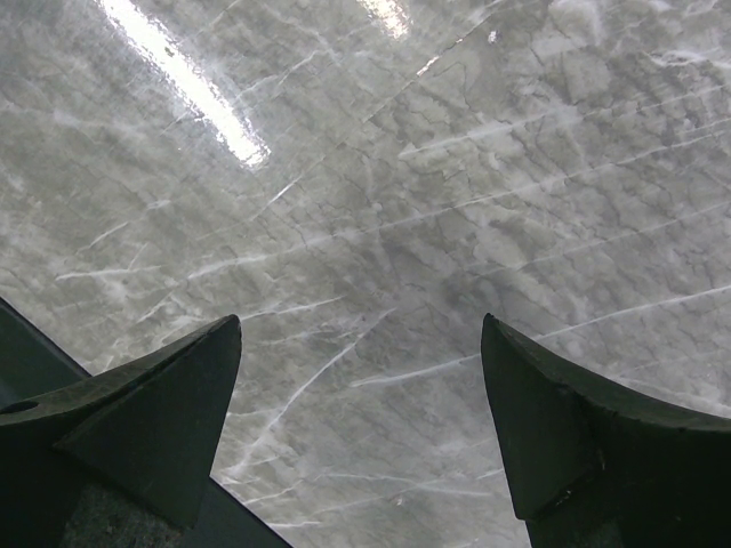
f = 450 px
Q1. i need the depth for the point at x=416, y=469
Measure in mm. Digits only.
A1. 253

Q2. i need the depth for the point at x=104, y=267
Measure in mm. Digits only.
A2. 216

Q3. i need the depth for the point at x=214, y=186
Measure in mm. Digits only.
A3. 202

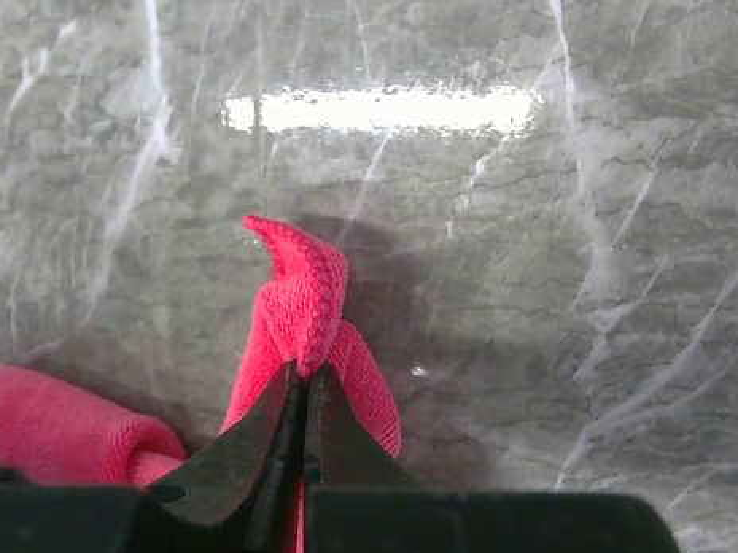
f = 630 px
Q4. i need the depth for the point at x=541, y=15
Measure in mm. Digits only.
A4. 141

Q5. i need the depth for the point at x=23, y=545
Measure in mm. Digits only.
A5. 30

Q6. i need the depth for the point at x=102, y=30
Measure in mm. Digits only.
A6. 184

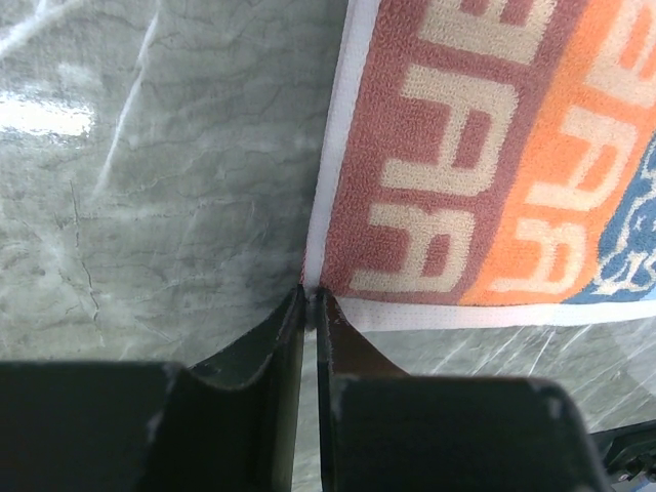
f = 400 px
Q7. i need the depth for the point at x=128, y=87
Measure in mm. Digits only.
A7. 100

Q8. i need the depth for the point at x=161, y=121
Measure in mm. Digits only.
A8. 106

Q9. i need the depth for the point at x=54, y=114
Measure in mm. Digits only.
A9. 98

